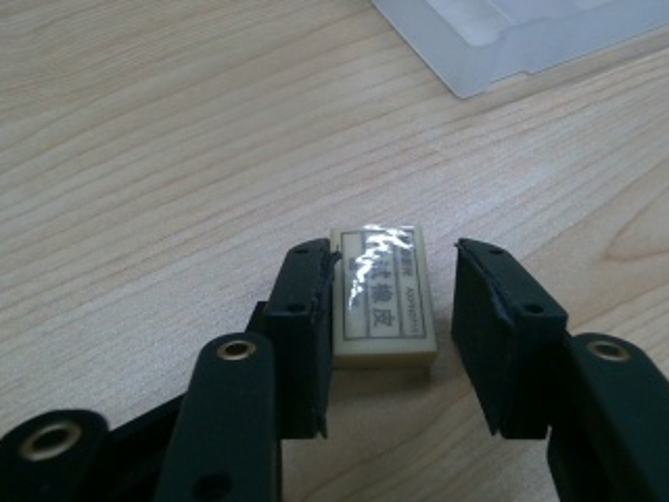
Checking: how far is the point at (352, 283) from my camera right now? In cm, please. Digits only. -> 9.2
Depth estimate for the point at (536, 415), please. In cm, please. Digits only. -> 7.3
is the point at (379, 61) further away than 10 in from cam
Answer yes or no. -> No
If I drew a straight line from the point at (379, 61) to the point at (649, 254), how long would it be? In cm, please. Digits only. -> 10.5
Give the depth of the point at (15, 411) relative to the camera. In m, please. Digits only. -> 0.104
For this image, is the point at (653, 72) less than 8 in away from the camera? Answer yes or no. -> Yes
